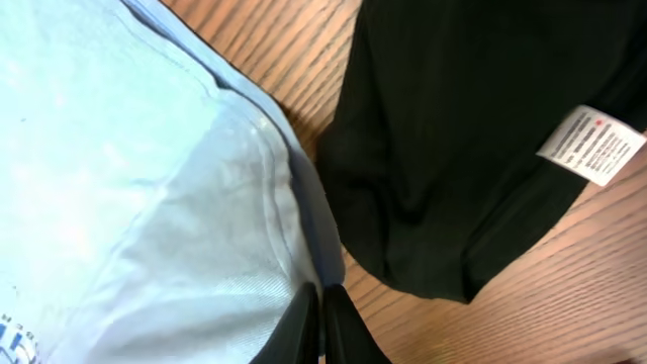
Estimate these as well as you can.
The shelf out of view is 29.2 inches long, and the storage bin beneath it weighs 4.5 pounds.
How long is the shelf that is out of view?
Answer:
The shelf is 29.2 inches long.
How far is the surface at (135, 269) from me, looking through this camera? Measure in metres.
Answer:
0.245 m
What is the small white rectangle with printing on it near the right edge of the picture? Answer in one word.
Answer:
Label
Estimate the distance between the camera and the white label at (592, 142). Measure in metres.
Answer:
0.142 m
Checking: how far is the surface at (414, 230) from my camera right now? Measure in metres.
Answer:
0.163 m
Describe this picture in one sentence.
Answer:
A dark gripper reaches toward the edge of a light blue piece of fabric, with a black piece of fabric with a white label beside it on a wood-grain surface.
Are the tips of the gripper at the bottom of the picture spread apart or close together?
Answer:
The gripper tips are close together.
With the surface at (464, 129) as zero, what's the depth of the surface at (565, 215)? Measure in metres.
Answer:
0.035 m
